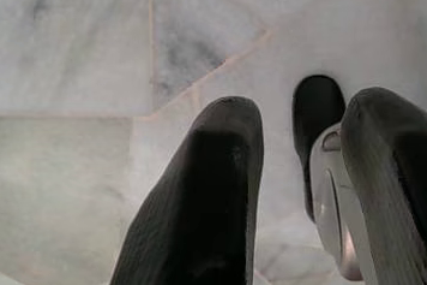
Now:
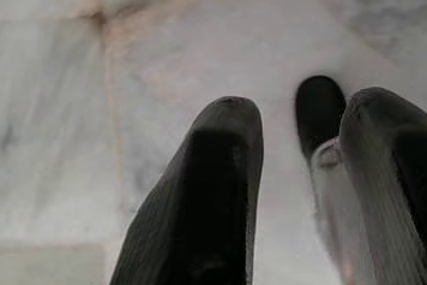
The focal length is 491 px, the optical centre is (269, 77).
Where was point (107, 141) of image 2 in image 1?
[143, 14]
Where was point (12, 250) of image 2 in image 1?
[36, 119]
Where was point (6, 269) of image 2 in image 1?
[29, 138]
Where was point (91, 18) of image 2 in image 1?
out of view
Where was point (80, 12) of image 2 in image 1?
out of view
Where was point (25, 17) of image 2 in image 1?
out of view
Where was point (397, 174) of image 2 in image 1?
on the gripper
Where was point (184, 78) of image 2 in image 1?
out of view
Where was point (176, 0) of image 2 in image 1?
out of view
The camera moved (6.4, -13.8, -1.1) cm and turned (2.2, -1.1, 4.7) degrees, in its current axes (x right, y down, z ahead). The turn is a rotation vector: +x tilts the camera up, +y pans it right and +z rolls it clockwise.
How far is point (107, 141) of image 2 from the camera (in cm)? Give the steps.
Same point in image 1: (143, 14)
Lens distortion: small
With the camera's turn undone = (143, 14) rotated by (-2.2, 1.1, -4.7) degrees = (150, 43)
Parallax in y = 43 - 141 = -98 px
Pixels from centre = 43 - 77 = -34 px
Depth = (focal length * move down - pixels from centre * move ahead) / parallax = (491 * (-13.8) - (-34) * (-1.1)) / (-98) = (-6775.8 - 37.4) / (-98) = -6813.2 / (-98) = 69.5 cm
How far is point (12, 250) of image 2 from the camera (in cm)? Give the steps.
Same point in image 1: (36, 119)
Lens distortion: small
With the camera's turn undone = (36, 119) rotated by (-2.2, 1.1, -4.7) degrees = (51, 156)
Parallax in y = 156 - 250 = -94 px
Pixels from centre = 156 - 77 = 79 px
Depth = (focal length * move down - pixels from centre * move ahead) / parallax = (491 * (-13.8) - 79 * (-1.1)) / (-94) = (-6775.8 - (-86.9)) / (-94) = -6688.9 / (-94) = 71.2 cm
